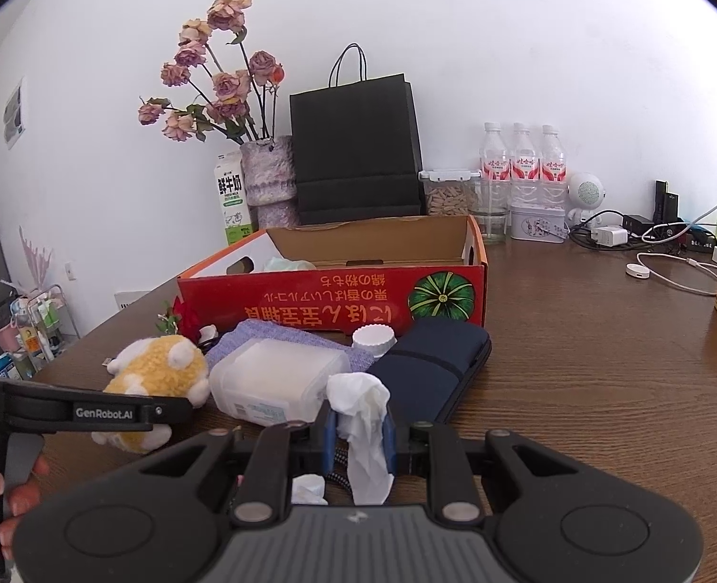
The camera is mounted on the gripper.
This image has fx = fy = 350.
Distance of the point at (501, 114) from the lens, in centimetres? ~64.9 cm.
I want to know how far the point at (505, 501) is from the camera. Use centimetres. ~6.4 cm.
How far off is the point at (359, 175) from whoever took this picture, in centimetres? ~68.4 cm.
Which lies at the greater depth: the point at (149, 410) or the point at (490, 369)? The point at (490, 369).
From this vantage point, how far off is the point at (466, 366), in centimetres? ~23.7 cm.
